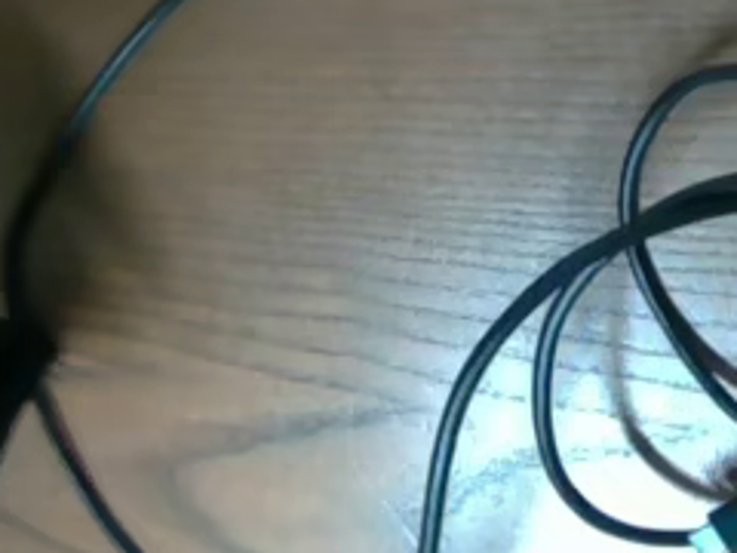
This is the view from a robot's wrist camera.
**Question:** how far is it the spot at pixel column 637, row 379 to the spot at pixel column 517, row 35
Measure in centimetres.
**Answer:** roughly 10.0 centimetres

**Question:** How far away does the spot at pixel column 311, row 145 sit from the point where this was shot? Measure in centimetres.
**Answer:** The spot at pixel column 311, row 145 sits about 29.9 centimetres away.

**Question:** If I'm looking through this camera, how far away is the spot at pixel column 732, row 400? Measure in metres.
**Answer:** 0.261 metres or so.

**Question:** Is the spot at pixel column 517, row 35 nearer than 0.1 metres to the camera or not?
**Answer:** no

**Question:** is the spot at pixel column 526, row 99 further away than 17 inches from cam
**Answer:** no

